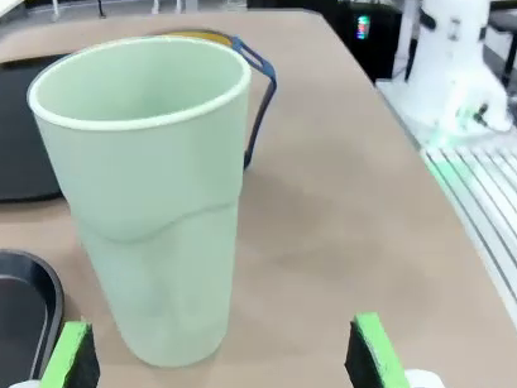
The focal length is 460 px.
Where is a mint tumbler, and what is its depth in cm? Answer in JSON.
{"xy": [145, 196], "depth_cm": 15.8}
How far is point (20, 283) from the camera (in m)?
0.291
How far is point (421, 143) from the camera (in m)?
0.694
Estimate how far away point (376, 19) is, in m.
2.373
